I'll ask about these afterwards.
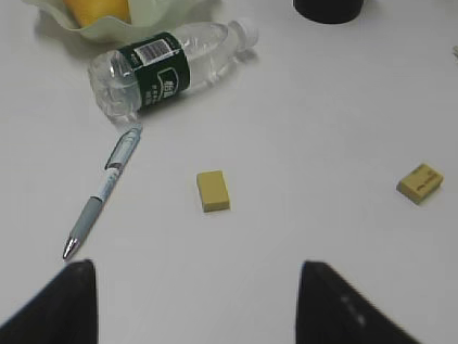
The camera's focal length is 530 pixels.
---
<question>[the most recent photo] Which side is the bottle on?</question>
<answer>left</answer>
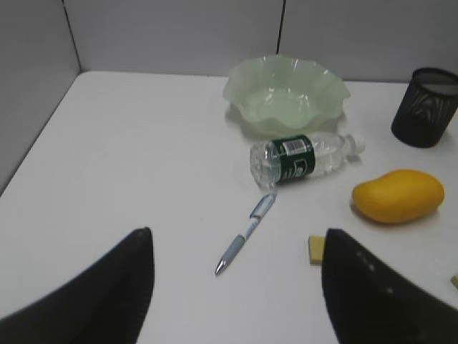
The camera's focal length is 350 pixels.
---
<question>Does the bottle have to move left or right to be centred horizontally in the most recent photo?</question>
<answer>left</answer>
